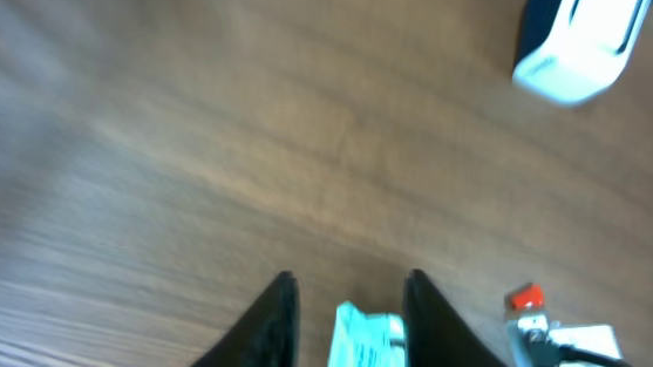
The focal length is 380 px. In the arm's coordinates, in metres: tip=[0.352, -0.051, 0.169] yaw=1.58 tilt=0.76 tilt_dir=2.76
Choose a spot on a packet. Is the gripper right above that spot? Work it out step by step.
Packet: at (371, 341)
Where the gripper would land: (260, 262)
Error right in the picture ≈ 0.075 m
Error up in the picture ≈ -0.052 m
Picture right, in the arm's axes = (cos(yaw), sin(yaw)) = (cos(1.58), sin(1.58)) = (-0.009, 1.000)
Picture up, in the arm's axes = (-sin(yaw), cos(yaw)) = (-1.000, -0.009)
Move = error right × picture right + error up × picture up = 0.075 × (-0.009, 1.000) + (-0.052) × (-1.000, -0.009) = (0.051, 0.075) m
New position = tip + move = (0.352, -0.051) + (0.051, 0.075) = (0.403, 0.024) m
Distance to move = √(0.051² + 0.075²) = 0.091 m
Lined up (within 0.02 m)? 0.091 ≥ 0.02, so no
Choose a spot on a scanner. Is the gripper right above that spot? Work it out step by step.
Scanner: at (587, 21)
Where the gripper would land: (260, 262)
Error right in the picture ≈ 0.266 m
Error up in the picture ≈ 0.211 m
Picture right, in the arm's axes = (cos(yaw), sin(yaw)) = (cos(1.58), sin(1.58)) = (-0.009, 1.000)
Picture up, in the arm's axes = (-sin(yaw), cos(yaw)) = (-1.000, -0.009)
Move = error right × picture right + error up × picture up = 0.266 × (-0.009, 1.000) + 0.211 × (-1.000, -0.009) = (-0.213, 0.264) m
New position = tip + move = (0.352, -0.051) + (-0.213, 0.264) = (0.139, 0.213) m
Distance to move = √((-0.213)² + 0.264²) = 0.339 m
Lined up (within 0.02 m)? 0.339 ≥ 0.02, so no
